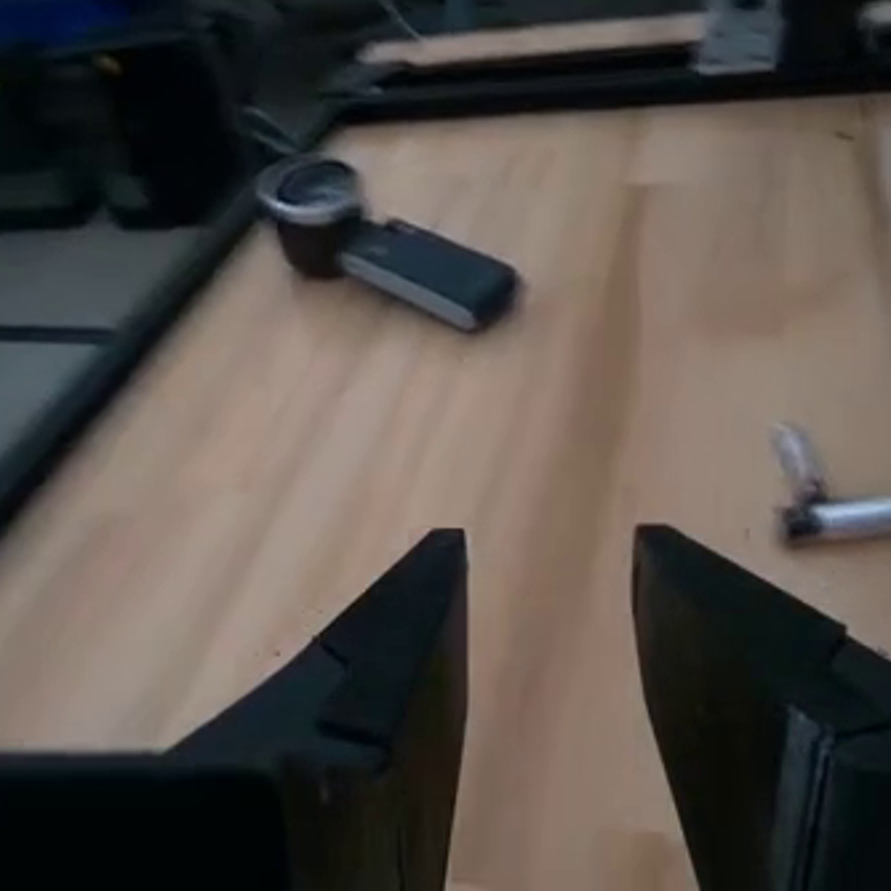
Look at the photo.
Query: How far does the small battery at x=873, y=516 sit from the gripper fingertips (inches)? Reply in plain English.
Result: About 9.6 inches straight-line.
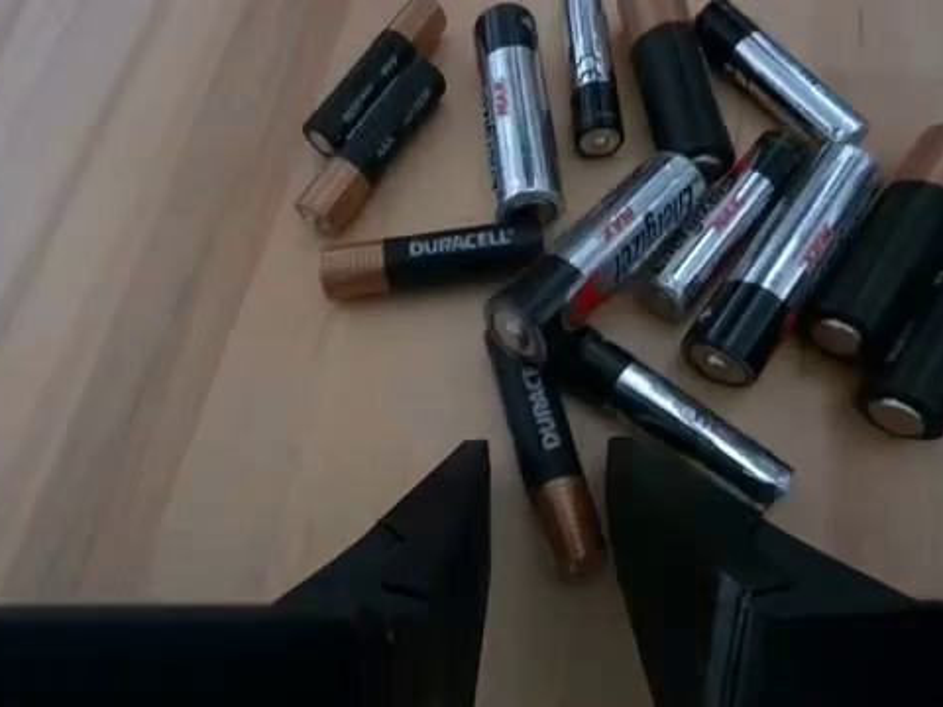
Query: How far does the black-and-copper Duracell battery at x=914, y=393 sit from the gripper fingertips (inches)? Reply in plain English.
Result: About 2.4 inches straight-line.
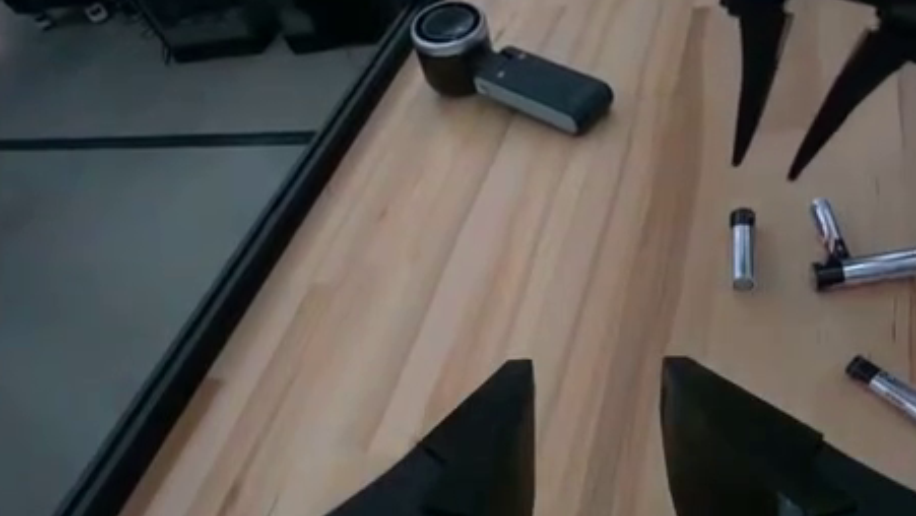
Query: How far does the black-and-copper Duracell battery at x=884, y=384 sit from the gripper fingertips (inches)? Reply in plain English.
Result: About 8.9 inches straight-line.
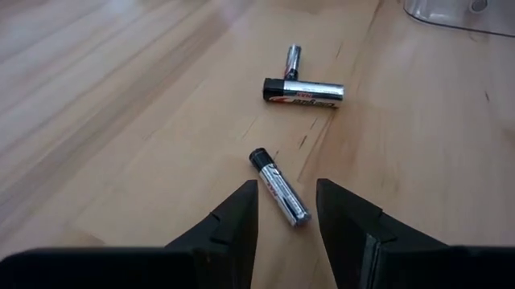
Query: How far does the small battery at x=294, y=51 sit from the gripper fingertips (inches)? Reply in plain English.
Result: About 4.8 inches straight-line.
